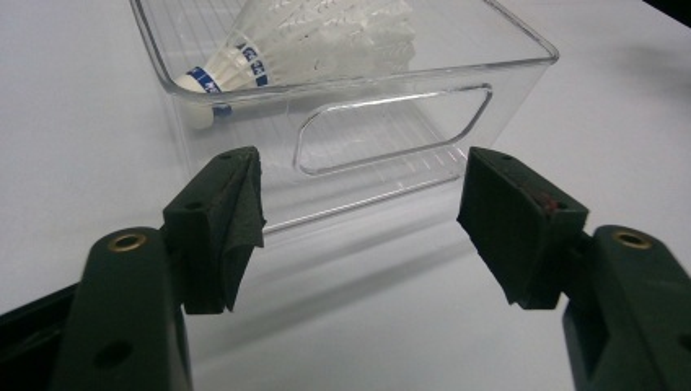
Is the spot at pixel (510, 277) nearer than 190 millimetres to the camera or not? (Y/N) Y
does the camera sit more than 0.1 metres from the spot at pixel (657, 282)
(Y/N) N
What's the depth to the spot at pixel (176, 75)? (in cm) about 20.5 centimetres
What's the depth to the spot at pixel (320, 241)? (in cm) about 15.7 centimetres
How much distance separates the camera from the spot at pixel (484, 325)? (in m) about 0.149 metres
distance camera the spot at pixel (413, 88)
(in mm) about 121 millimetres
